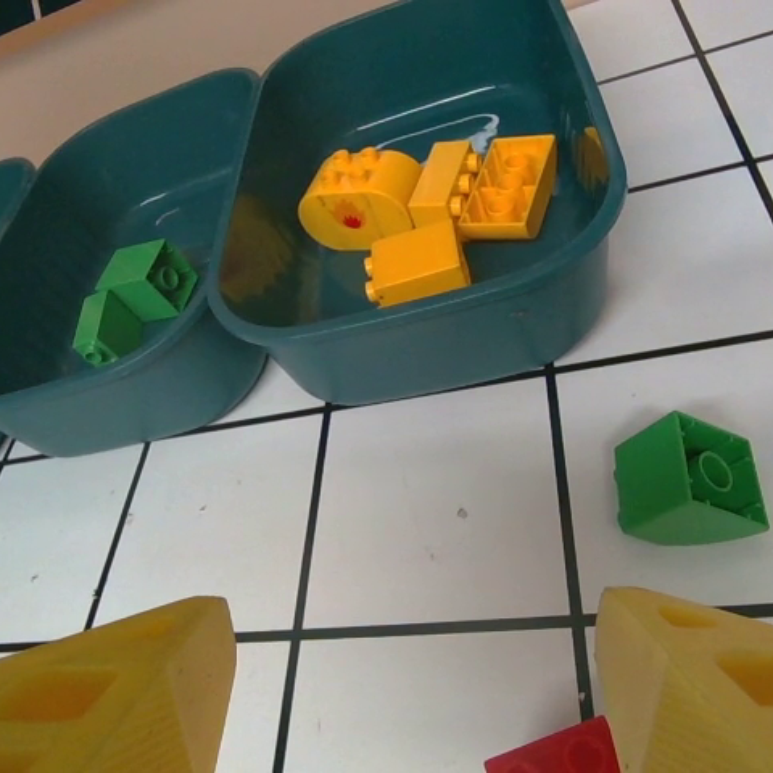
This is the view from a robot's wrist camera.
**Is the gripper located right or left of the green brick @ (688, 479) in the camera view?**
left

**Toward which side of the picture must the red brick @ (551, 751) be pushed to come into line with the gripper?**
left

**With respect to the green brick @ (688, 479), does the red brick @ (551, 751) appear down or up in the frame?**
down

